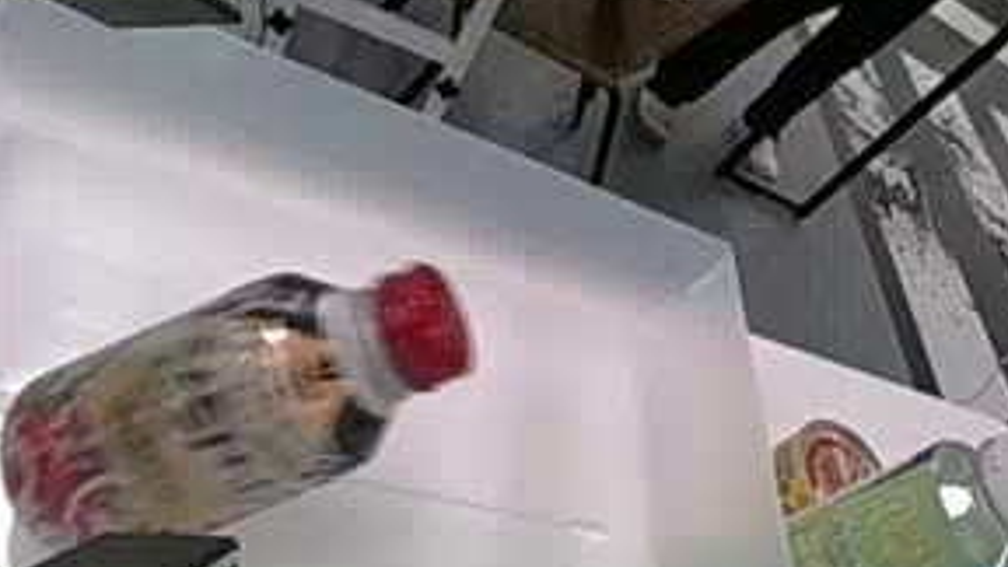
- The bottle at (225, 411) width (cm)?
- I'd estimate 6 centimeters.
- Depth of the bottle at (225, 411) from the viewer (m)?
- 0.20 meters or so.
